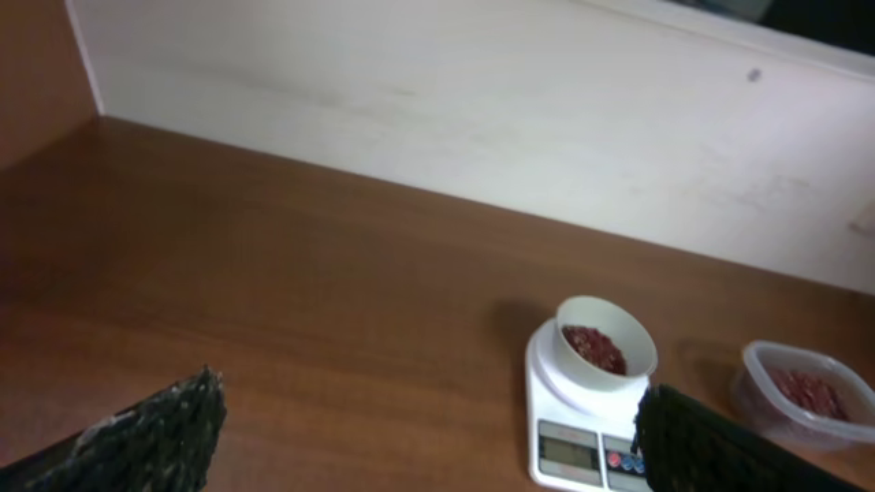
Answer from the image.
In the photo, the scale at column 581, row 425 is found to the right of the gripper.
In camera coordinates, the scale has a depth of 19.0 in.
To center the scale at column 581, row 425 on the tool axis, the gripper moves 6.2 in right and 12.4 in down.
